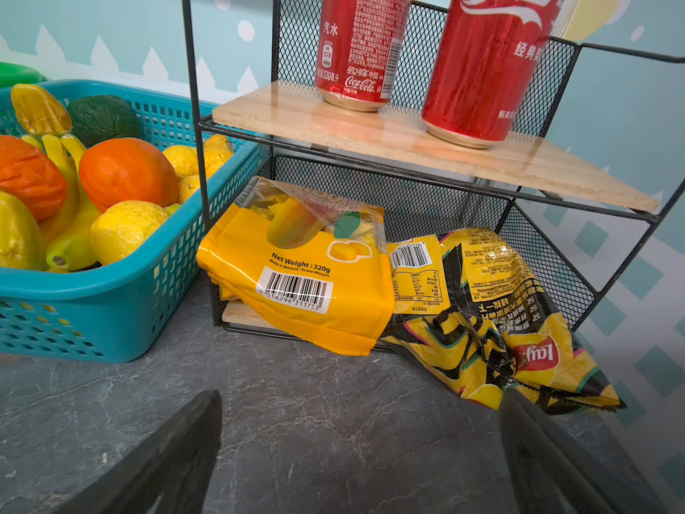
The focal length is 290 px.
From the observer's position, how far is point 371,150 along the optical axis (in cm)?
16.9

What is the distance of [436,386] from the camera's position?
0.242 m

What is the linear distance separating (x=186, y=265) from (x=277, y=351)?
9.9 cm

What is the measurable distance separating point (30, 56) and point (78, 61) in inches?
2.11

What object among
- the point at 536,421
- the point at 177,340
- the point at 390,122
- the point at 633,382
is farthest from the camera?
the point at 633,382

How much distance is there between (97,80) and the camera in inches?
15.63

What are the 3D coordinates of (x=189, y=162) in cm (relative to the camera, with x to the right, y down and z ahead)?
(-19.7, -11.5, 38.1)

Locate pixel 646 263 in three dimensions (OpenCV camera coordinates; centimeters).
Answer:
(28.6, 0.6, 25.4)

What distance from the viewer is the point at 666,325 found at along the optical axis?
0.779 feet

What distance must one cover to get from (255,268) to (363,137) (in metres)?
0.103

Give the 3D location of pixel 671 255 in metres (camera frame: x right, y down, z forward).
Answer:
(0.289, -0.001, 0.234)

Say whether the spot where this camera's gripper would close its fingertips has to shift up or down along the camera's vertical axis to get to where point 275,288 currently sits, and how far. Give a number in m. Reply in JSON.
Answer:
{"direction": "up", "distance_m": 0.029}

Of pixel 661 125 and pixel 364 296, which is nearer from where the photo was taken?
pixel 364 296

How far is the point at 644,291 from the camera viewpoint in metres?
0.254

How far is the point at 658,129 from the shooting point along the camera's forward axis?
0.806 feet

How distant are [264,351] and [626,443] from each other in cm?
35.1

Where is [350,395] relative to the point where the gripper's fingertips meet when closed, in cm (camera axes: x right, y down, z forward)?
(0.2, 5.3, 13.1)

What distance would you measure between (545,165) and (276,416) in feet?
0.837

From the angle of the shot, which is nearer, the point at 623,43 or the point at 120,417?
the point at 120,417

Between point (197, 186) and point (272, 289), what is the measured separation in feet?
0.690

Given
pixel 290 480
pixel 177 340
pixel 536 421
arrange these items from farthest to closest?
pixel 177 340 > pixel 290 480 > pixel 536 421

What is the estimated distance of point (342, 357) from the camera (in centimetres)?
25.1

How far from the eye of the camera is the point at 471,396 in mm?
195

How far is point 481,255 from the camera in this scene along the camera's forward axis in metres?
0.274

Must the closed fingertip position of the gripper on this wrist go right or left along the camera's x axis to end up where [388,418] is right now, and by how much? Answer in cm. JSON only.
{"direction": "right", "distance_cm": 3.1}

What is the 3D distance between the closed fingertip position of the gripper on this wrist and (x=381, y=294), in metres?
0.108

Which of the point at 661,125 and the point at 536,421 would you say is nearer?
the point at 536,421
